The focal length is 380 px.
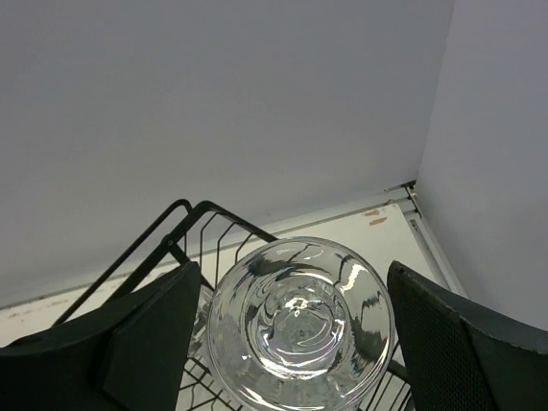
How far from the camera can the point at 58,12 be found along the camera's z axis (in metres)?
0.37

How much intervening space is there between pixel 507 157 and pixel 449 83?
5.44 inches

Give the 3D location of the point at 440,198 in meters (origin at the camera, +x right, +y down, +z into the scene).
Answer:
(0.272, -0.012, 0.600)

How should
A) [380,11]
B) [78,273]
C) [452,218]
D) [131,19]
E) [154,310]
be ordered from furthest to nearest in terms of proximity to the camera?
1. [78,273]
2. [452,218]
3. [380,11]
4. [131,19]
5. [154,310]

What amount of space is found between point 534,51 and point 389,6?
0.528 feet

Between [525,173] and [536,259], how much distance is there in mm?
98

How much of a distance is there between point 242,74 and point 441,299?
0.41 meters

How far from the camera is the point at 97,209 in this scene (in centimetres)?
57.2

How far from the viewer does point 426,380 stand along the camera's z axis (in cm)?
9.9

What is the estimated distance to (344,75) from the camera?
1.570ft

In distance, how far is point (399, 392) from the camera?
45.5 cm

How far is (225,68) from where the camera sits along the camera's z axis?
0.44 meters

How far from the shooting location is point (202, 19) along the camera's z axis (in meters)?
0.40

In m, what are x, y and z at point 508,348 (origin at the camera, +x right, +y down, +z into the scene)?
(0.040, 0.024, 0.060)

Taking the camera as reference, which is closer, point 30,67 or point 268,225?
point 30,67

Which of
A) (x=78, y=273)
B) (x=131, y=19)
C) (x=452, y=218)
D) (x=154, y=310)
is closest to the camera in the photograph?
(x=154, y=310)

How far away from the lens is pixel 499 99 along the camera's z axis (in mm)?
395

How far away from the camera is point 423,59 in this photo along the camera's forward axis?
1.580 ft

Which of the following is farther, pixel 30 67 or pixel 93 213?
pixel 93 213

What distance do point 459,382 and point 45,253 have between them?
67.9 cm

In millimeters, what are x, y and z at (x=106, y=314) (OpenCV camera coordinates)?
(-41, 26, 92)

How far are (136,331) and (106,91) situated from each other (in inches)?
16.10

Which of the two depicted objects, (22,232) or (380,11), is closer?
(380,11)
